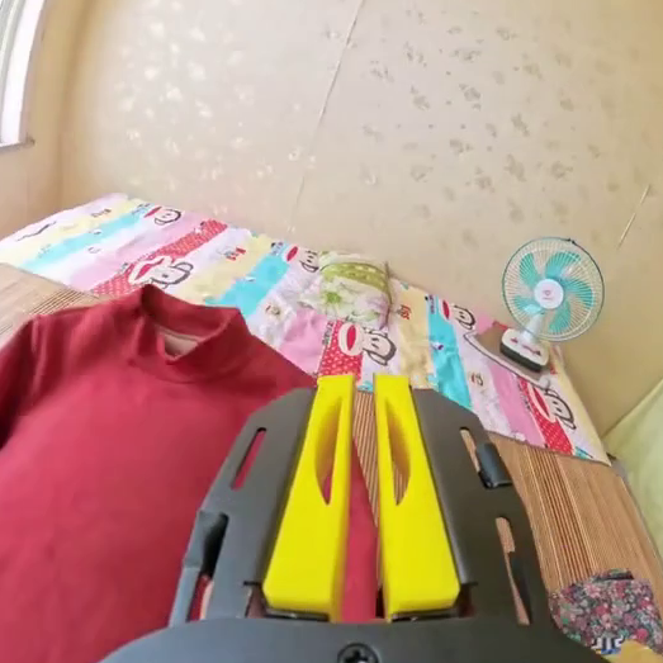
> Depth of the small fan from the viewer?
1.30 m
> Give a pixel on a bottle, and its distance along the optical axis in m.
I can't see the bottle here.
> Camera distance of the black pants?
The camera can't see the black pants from here.
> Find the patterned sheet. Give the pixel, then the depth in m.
<256, 261>, 1.51 m
